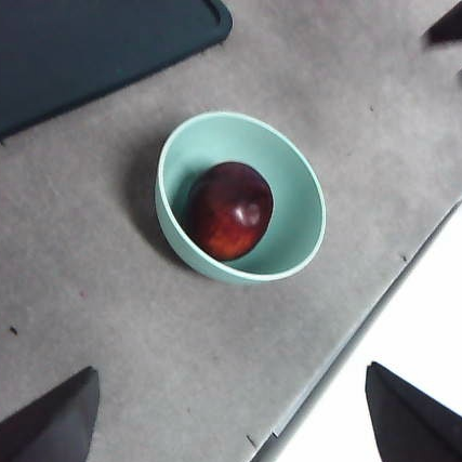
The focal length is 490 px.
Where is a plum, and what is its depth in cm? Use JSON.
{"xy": [231, 209], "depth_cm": 31.0}
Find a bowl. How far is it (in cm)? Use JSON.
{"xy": [298, 233], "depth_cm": 34.8}
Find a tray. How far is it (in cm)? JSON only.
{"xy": [43, 55], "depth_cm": 35.0}
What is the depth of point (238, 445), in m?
0.312
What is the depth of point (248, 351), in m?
0.339
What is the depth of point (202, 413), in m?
0.309
